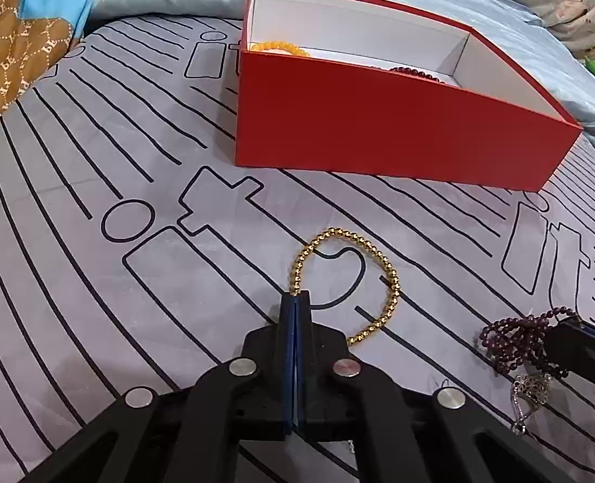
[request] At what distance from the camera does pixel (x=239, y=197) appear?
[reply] Maybe 6.4 inches.
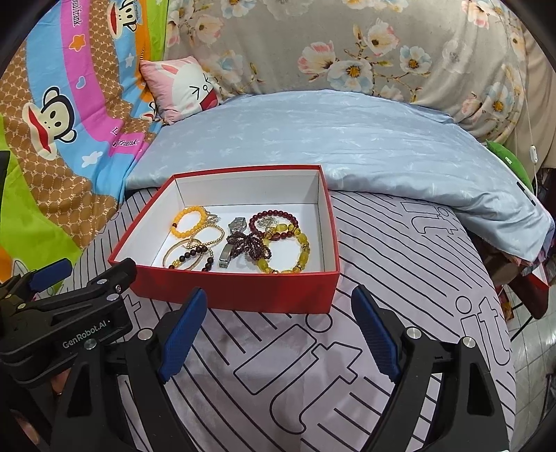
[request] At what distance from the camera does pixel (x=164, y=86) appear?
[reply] Maybe 25.3 inches.
